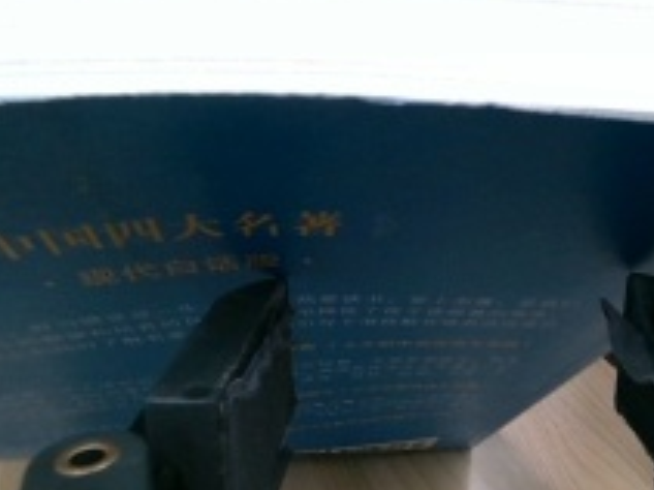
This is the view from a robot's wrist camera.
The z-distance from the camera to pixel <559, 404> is 301 mm.
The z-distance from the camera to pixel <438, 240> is 91 mm.
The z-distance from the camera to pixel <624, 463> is 274 mm.
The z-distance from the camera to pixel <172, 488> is 70 mm.
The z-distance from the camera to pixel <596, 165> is 76 mm.
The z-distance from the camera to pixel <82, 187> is 93 mm.
